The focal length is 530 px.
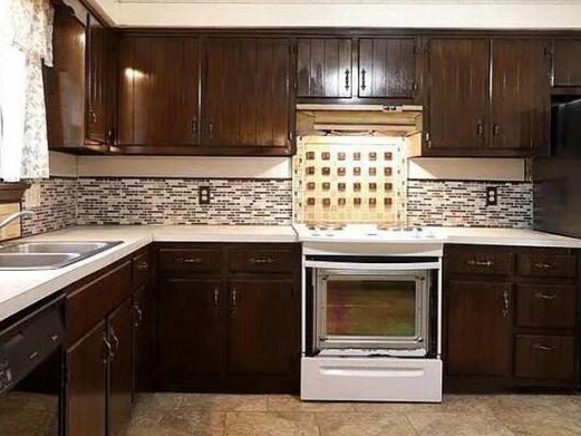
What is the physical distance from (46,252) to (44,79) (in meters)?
0.99

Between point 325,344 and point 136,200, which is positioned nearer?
point 325,344

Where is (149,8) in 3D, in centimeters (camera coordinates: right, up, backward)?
(-85, 127, -312)

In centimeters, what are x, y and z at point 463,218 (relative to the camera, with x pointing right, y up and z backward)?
(114, 1, -361)

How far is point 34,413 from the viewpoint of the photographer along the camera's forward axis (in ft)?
4.55

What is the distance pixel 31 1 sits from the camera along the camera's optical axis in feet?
7.83

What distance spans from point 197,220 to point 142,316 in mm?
963

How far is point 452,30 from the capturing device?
10.6 ft

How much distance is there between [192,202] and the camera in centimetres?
350

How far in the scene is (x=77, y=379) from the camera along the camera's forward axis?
5.74ft

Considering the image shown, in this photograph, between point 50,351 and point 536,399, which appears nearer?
point 50,351

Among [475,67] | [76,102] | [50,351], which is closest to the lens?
[50,351]

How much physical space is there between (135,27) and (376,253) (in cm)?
196

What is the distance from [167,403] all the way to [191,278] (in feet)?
2.15

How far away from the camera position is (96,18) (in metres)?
2.91

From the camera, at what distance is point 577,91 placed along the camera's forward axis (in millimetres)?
3305

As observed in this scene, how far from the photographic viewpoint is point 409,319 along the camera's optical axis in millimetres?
2970

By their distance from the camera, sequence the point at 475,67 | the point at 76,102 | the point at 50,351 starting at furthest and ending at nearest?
the point at 475,67, the point at 76,102, the point at 50,351

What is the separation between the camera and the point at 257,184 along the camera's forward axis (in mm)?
3523

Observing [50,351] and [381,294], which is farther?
[381,294]

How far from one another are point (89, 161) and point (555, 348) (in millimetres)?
3012

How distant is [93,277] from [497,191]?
8.90 ft

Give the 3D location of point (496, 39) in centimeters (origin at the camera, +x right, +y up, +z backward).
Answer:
(126, 109, -327)
